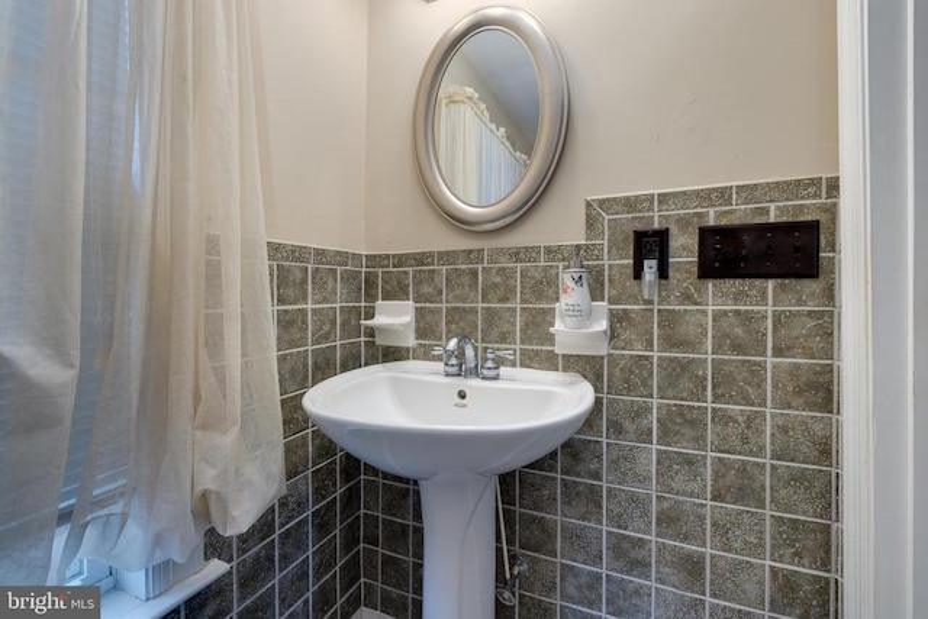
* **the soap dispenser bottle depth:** 103.0 cm
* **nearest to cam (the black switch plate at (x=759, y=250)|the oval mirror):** The black switch plate
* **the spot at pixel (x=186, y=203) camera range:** 76.3 cm
